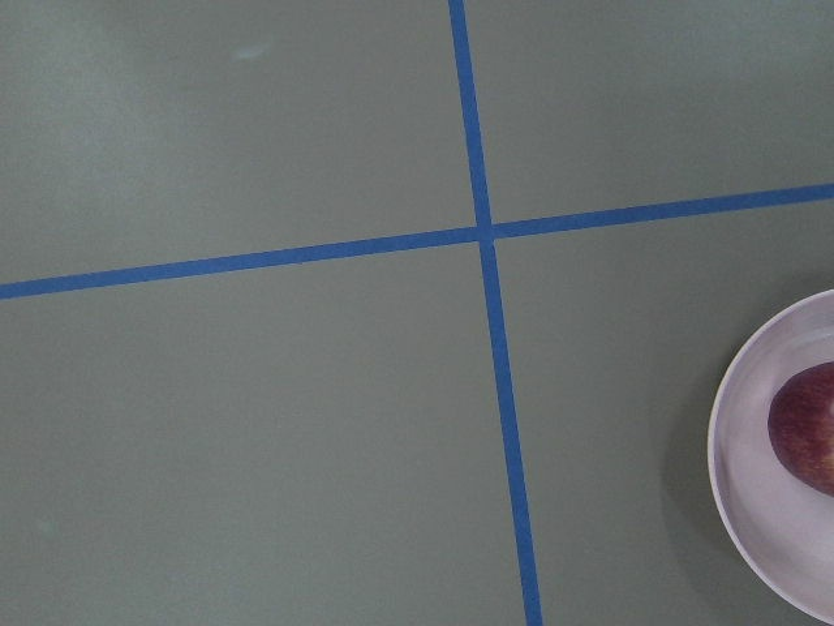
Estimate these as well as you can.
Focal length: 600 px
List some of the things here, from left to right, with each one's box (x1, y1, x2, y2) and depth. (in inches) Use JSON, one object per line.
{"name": "white bowl", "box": [708, 291, 834, 625], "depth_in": 14.2}
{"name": "dark red fruit", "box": [769, 363, 834, 496], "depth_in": 13.1}

